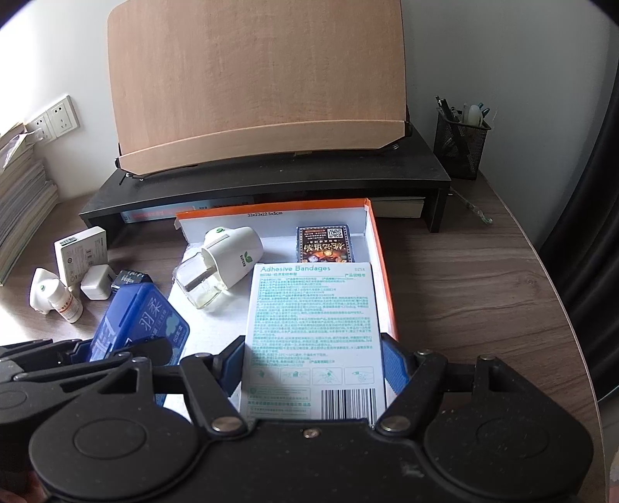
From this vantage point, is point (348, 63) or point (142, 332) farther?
point (348, 63)

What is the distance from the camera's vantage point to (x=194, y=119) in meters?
0.30

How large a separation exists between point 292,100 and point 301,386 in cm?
30.3

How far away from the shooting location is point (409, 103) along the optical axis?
397mm

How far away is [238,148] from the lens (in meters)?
0.31

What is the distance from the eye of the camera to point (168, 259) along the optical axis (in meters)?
0.34

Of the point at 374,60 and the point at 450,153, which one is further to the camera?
the point at 450,153

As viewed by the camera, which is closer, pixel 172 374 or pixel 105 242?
pixel 172 374

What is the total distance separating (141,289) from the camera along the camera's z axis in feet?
0.53

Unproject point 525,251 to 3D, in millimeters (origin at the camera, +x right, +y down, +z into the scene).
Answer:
(277, -26, 297)

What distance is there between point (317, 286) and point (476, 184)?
0.39 meters

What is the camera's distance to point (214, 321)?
0.27 m

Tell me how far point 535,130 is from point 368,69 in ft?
1.31

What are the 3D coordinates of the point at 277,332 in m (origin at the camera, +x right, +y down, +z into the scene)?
(-0.015, 0.028, 0.128)

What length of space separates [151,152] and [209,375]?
34.7 cm

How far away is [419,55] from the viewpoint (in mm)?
333

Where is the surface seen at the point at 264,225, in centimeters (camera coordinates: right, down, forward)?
(-5.4, -5.3, 32.5)

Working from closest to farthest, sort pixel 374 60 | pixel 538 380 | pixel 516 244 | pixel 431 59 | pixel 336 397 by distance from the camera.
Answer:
pixel 336 397 < pixel 538 380 < pixel 374 60 < pixel 516 244 < pixel 431 59

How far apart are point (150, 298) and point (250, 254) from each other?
5.10 inches

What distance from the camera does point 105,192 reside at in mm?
340

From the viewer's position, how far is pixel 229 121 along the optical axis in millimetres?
306

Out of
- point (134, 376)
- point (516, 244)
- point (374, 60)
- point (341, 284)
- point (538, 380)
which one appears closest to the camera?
point (134, 376)

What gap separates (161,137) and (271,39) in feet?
0.62
